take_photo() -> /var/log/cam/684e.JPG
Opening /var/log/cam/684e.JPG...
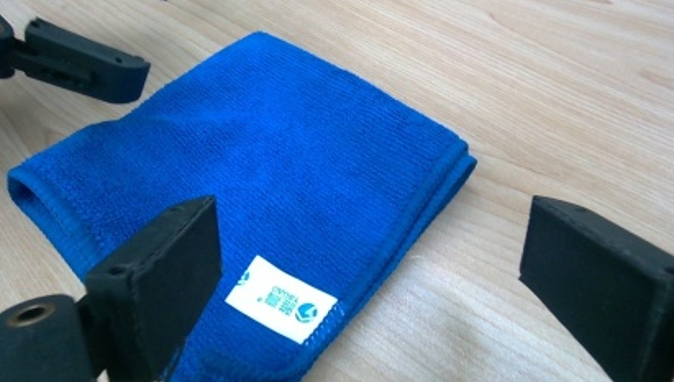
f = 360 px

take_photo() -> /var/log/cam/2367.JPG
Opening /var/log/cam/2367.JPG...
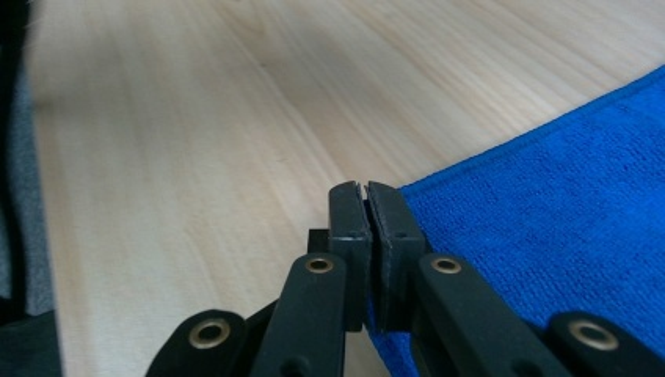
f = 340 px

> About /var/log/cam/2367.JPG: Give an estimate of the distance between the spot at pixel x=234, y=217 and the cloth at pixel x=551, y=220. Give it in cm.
Around 12.4 cm, point to point.
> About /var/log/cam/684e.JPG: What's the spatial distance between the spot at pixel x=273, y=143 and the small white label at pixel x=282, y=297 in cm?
roughly 7.1 cm
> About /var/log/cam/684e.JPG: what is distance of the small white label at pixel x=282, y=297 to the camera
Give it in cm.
It's roughly 13.4 cm from the lens.
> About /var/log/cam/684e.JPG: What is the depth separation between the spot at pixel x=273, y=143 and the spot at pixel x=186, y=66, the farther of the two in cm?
Close to 5.9 cm.
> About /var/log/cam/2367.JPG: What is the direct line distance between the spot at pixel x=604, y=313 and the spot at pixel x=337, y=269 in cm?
I get 7.9 cm.
